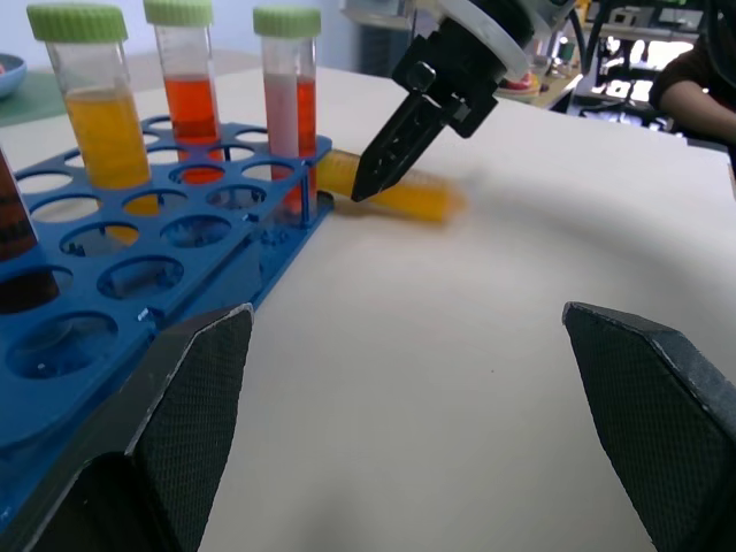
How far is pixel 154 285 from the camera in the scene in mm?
170

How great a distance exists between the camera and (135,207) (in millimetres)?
217

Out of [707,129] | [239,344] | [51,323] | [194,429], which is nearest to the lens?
[194,429]

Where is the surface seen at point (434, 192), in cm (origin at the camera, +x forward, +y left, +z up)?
(29.7, -4.3, 5.6)

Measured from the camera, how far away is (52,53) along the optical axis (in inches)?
7.30

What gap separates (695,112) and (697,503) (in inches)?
44.70

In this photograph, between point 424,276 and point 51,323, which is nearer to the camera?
point 51,323

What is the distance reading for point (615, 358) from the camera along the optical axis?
0.081 metres

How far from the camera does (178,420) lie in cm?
6.5

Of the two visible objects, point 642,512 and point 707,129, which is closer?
point 642,512

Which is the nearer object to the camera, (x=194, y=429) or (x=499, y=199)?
(x=194, y=429)

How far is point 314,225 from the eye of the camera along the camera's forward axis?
0.280m

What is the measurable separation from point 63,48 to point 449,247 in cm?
21.0

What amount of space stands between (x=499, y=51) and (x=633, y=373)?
20.6cm

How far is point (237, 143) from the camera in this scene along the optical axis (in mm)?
277

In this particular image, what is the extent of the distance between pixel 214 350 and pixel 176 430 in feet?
0.059

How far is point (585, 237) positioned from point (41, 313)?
293mm

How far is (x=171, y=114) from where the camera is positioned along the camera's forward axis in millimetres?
270

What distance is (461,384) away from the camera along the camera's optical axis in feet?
0.608

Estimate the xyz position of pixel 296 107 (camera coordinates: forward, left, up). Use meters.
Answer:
(0.245, 0.039, 0.093)

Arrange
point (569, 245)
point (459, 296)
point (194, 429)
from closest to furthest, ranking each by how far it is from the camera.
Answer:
point (194, 429) → point (459, 296) → point (569, 245)

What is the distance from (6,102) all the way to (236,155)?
338 millimetres

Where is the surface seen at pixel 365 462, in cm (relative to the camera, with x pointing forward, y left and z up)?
(15.4, 0.1, -6.3)
